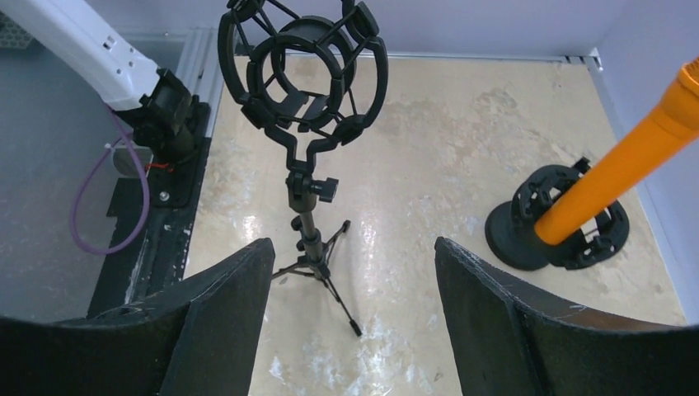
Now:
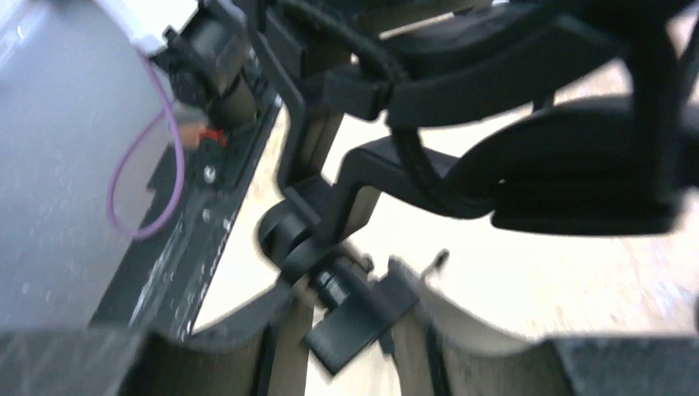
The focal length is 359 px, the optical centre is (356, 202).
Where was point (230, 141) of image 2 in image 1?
[176, 170]
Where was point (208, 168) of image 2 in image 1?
[163, 193]
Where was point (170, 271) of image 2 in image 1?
[146, 273]
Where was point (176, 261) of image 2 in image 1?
[150, 266]
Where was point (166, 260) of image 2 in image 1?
[140, 266]
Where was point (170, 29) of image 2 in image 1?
[144, 96]
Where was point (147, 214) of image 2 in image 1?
[113, 235]
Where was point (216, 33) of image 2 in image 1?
[171, 94]
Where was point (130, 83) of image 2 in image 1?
[66, 132]
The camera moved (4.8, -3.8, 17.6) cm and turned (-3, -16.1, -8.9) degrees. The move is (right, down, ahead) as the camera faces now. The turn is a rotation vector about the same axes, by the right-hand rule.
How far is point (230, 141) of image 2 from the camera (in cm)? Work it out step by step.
Same point in image 1: (176, 170)
Lens distortion: small
With the camera's turn undone = (176, 170) rotated by (3, 16.1, 8.9) degrees = (296, 137)
Disparity in x = 296 − 230 = 66 px
Pixels from centre = 296 − 356 = -60 px
Depth = (focal length × move right − pixels from centre × move ahead) / disparity = (359 × 4.8 − (-60) × 17.6) / 66 = (1723.2 − (-1056)) / 66 = 2779.2 / 66 = 42.1 cm
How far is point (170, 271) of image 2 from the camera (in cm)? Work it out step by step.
Same point in image 1: (146, 273)
Lens distortion: small
With the camera's turn undone = (146, 273) rotated by (3, 16.1, 8.9) degrees = (260, 225)
Disparity in x = 260 − 170 = 90 px
Pixels from centre = 260 − 356 = -96 px
Depth = (focal length × move right − pixels from centre × move ahead) / disparity = (359 × 4.8 − (-96) × 17.6) / 90 = (1723.2 − (-1689.6)) / 90 = 3412.8 / 90 = 37.9 cm
